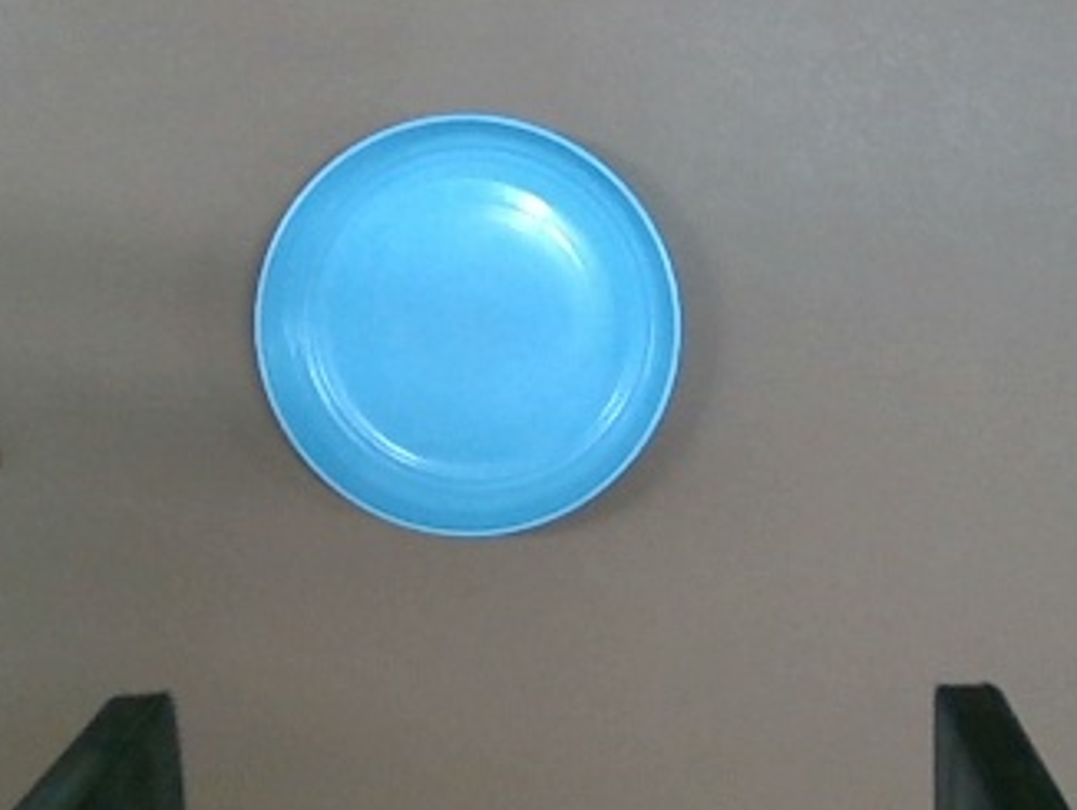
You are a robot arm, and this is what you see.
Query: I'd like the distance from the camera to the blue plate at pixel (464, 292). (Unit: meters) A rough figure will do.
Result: 0.61 m
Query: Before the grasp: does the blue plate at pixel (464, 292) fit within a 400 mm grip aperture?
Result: yes
